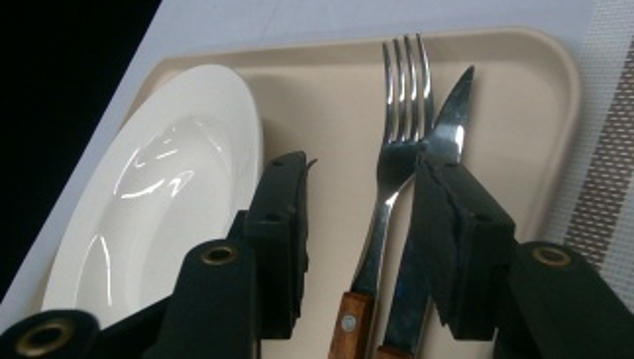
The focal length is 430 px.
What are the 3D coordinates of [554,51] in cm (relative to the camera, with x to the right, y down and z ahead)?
(7.6, -4.1, 13.4)

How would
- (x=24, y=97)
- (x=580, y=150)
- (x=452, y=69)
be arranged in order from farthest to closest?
(x=24, y=97)
(x=452, y=69)
(x=580, y=150)

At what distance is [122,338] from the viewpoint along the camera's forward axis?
66mm

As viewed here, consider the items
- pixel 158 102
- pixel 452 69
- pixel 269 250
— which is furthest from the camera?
pixel 158 102

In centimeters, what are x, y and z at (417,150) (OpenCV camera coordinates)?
(3.9, -1.1, 16.5)

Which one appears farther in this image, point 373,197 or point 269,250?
point 373,197

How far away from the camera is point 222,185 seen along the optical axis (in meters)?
0.257

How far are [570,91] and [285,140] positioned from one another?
141 millimetres

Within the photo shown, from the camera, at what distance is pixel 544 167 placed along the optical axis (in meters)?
0.130

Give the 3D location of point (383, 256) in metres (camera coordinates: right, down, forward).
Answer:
(0.025, 0.028, 0.157)

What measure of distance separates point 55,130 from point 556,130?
1.916 ft

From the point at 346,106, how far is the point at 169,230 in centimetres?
15.0

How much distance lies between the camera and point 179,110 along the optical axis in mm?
271

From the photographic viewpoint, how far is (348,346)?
0.143 meters

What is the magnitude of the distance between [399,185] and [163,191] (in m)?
0.194

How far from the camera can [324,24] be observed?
25.7 cm

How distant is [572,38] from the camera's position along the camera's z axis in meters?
0.145

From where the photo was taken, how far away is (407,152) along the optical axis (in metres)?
0.168

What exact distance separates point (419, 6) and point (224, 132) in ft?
0.397

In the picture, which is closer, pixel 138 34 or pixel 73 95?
pixel 73 95

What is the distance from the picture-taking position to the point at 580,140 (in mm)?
130

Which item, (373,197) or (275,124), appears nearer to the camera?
(373,197)

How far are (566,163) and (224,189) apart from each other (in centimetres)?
18.3
